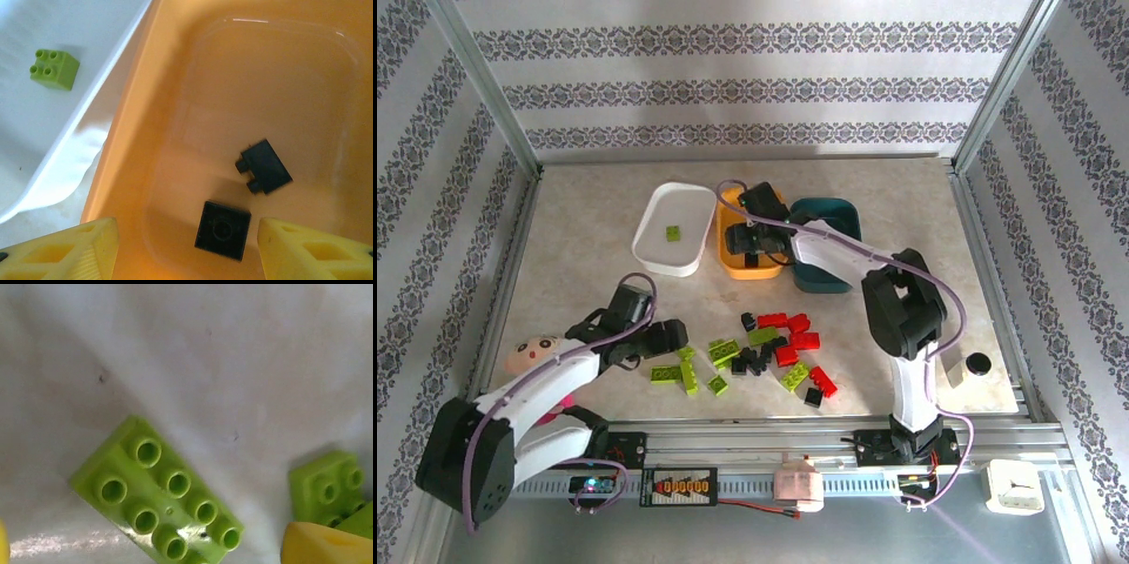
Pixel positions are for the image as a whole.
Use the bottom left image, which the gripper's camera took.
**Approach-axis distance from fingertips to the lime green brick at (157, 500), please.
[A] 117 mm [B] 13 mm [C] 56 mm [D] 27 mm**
[D] 27 mm

